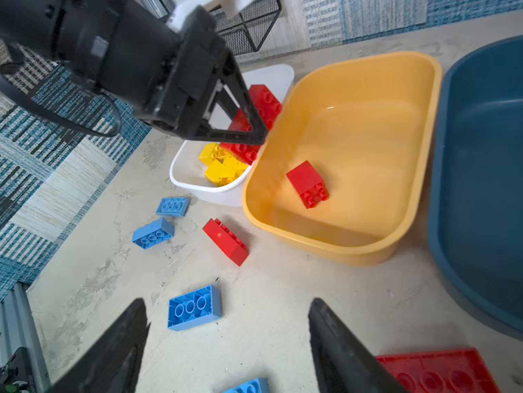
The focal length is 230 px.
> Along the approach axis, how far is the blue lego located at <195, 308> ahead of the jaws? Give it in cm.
About 12.4 centimeters
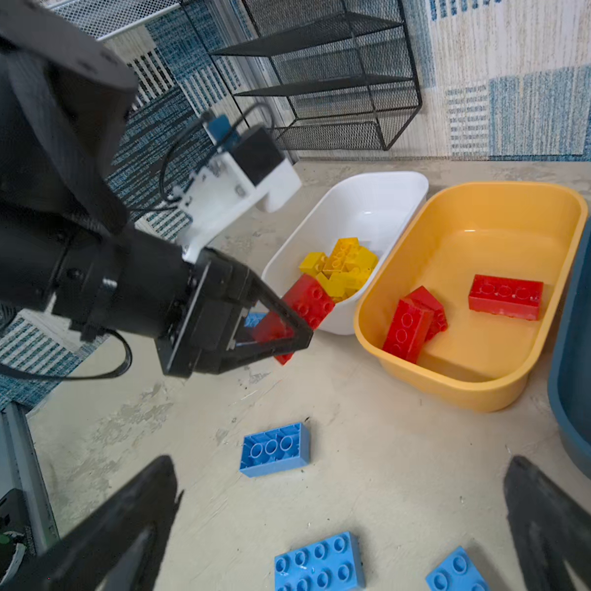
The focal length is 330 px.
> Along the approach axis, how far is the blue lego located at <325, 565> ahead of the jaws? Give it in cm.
About 7.4 centimeters
